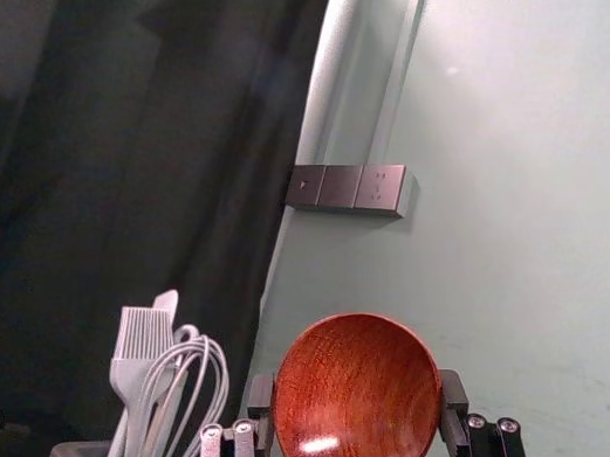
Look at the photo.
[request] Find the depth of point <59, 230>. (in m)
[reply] 0.740 m
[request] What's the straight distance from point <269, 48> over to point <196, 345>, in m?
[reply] 0.837 m
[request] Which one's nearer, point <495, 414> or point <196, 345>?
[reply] point <196, 345>
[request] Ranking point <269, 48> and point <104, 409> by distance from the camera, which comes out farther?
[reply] point <269, 48>
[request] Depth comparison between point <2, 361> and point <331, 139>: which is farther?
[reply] point <331, 139>
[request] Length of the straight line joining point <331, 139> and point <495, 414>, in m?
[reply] 0.583 m
